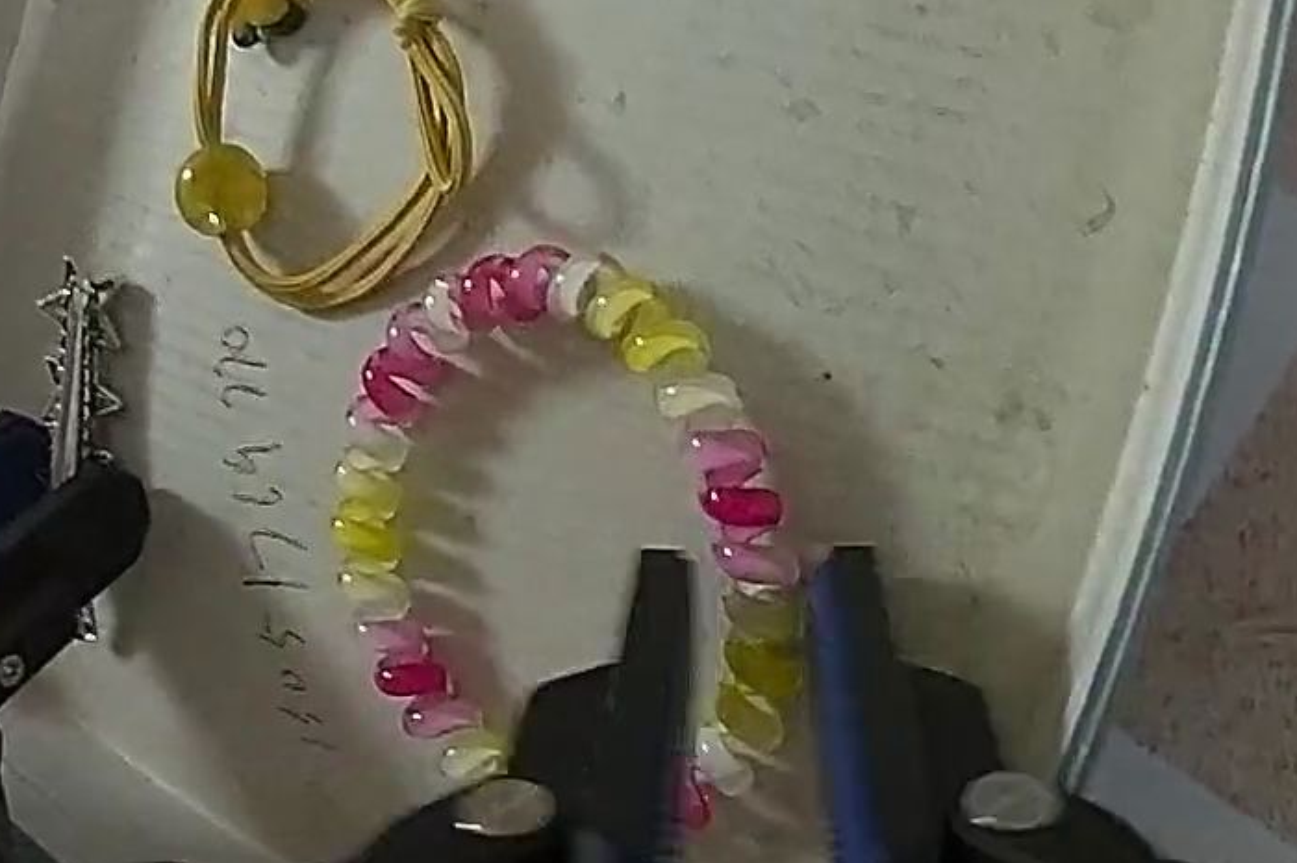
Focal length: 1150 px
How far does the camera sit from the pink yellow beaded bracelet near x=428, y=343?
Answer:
13.9 cm
